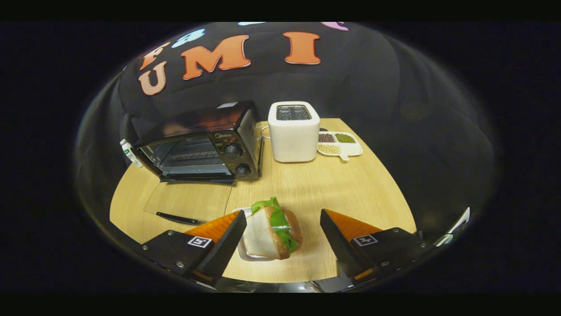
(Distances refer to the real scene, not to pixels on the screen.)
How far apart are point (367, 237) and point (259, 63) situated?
0.62m

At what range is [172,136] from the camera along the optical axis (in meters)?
0.25

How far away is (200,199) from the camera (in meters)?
0.32

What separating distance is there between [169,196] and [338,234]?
44.7 centimetres

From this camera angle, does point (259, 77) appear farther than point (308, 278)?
Yes

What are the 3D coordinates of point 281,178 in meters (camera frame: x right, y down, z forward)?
(0.002, 0.049, 0.358)

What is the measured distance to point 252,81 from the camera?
21.31 inches

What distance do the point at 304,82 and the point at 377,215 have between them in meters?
0.55

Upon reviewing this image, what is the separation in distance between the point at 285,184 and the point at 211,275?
29.3 centimetres

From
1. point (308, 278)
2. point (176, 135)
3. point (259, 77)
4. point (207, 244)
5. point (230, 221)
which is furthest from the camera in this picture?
point (259, 77)

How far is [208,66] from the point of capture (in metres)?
0.47

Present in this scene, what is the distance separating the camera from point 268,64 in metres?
0.48

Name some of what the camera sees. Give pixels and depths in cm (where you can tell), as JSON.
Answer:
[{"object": "sandwich", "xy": [273, 230]}, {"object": "small white plate", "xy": [244, 254]}, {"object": "wooden table", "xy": [341, 192], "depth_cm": 31.5}, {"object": "black toaster oven", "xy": [205, 141]}, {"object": "dark handle", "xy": [177, 218], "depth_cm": 26.6}, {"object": "small white container", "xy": [130, 153]}]

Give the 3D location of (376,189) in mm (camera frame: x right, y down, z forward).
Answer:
(260, 80, 303)

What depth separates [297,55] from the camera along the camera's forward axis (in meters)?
0.45

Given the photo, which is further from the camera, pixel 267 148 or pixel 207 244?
pixel 267 148

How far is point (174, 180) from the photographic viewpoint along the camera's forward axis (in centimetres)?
35.5

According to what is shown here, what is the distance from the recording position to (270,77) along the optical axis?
20.71 inches
